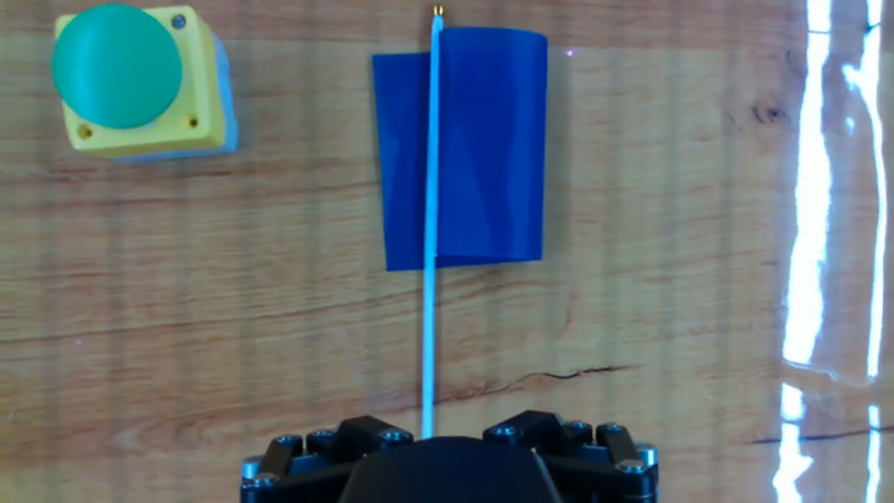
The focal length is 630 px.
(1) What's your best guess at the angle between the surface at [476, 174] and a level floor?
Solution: 6°
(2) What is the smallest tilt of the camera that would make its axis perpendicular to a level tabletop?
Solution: 6°
